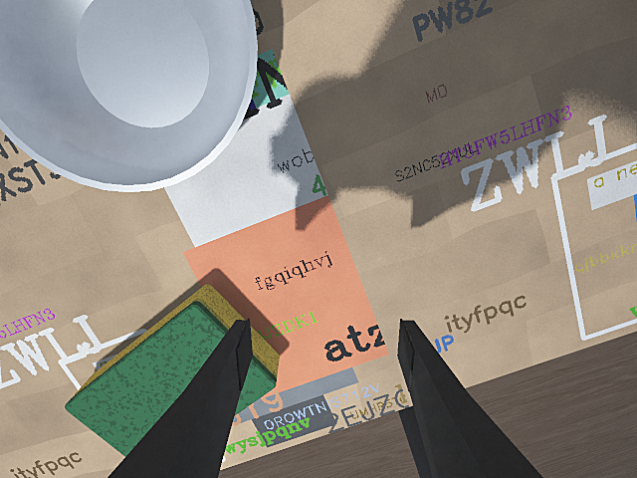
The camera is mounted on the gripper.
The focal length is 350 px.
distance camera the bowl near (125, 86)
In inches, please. approx. 7 inches
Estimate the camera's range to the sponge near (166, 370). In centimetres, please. approx. 19 centimetres
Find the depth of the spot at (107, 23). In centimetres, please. approx. 16 centimetres
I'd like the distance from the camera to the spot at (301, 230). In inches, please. approx. 8 inches
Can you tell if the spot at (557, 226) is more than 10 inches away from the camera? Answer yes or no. no
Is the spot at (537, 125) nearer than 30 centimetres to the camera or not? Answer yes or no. yes
